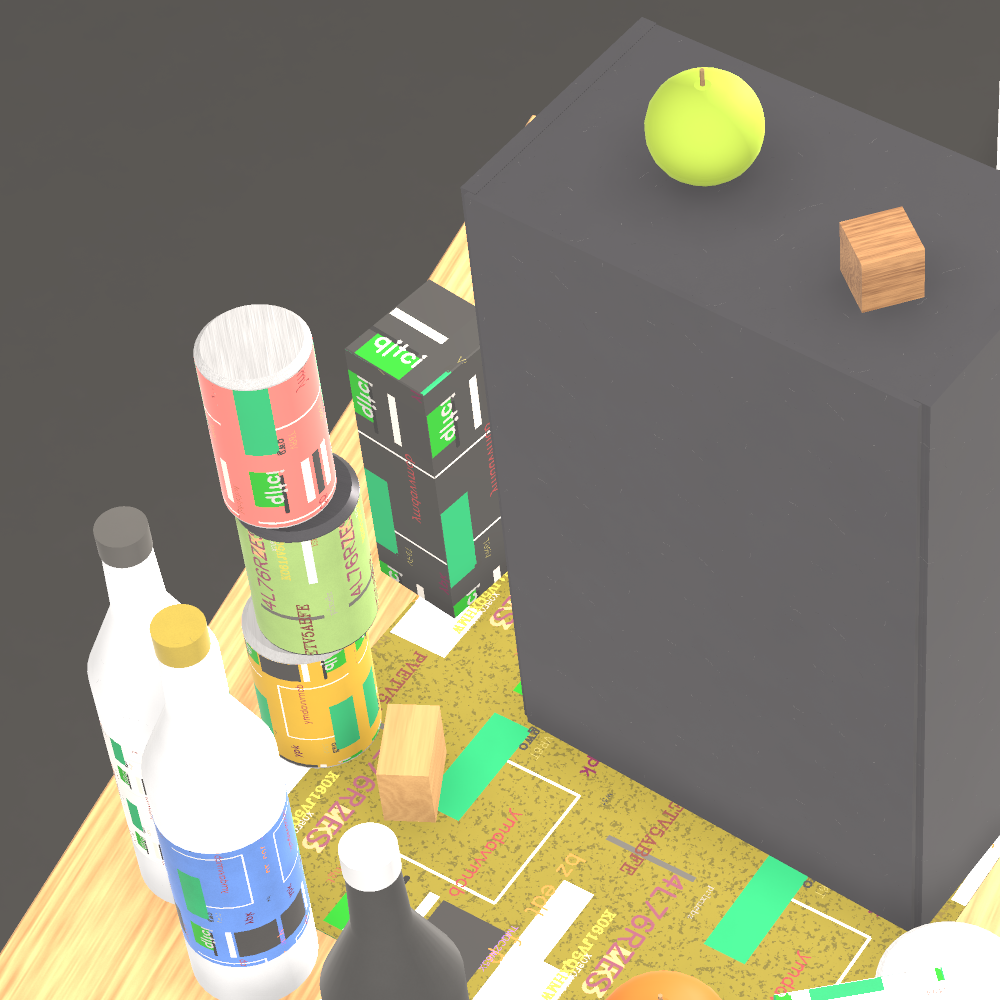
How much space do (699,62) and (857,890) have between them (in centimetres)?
50.0

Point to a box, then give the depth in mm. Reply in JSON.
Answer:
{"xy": [429, 448], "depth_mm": 2064}

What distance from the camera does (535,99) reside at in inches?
151.94

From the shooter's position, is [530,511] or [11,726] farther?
[11,726]

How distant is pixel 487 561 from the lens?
7.151ft

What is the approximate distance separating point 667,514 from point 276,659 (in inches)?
11.49

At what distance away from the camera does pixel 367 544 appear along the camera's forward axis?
2000mm

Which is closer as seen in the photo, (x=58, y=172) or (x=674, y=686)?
(x=674, y=686)

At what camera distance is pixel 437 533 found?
6.974 ft

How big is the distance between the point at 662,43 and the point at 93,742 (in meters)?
1.580

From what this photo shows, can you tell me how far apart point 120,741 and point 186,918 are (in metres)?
0.109

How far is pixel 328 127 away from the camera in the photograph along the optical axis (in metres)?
3.856

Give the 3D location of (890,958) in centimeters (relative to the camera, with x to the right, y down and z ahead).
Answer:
(22.2, 26.0, 194.1)

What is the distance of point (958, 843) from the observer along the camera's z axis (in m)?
1.979

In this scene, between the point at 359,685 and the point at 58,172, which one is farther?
the point at 58,172

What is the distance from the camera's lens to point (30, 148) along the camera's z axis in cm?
387.3

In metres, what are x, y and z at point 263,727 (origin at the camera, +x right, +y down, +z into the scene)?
(-0.130, 0.125, 1.883)

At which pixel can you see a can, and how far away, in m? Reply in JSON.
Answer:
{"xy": [314, 574], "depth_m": 1.970}

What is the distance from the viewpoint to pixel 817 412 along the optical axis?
1.719 meters
